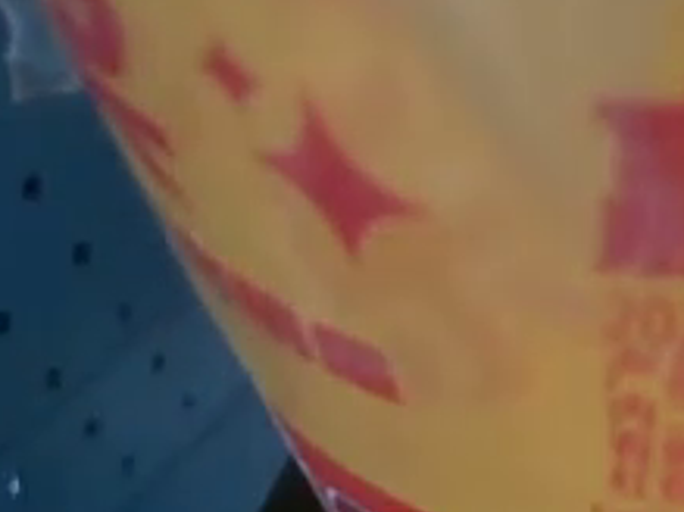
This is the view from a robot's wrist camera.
**What's the camera depth reading for the spot at pixel (198,373), in centimetres?**
About 32.8 centimeters

**What's the range from the camera to the spot at pixel (32,432), in centimetres?**
About 29.0 centimeters

**Need depth of the spot at pixel (7,229) from the camera. (in centimetres)**
About 25.9 centimeters

**Camera-to-spot at pixel (160,366) range, in centimetres?**
About 31.5 centimeters

**how far away is the spot at pixel (32,432) from the spot at pixel (7,229)
(in centimetres)**
About 6.1 centimeters

**So how far is the spot at pixel (198,373) from the spot at pixel (92,494), in centimetres?**
About 4.6 centimeters

**How far into the scene is the spot at pixel (92,494), counting from the camera, in centimetres?**
About 31.6 centimeters

**Give me the range from the camera to the spot at pixel (64,482). (in centimetres)**
About 30.5 centimeters

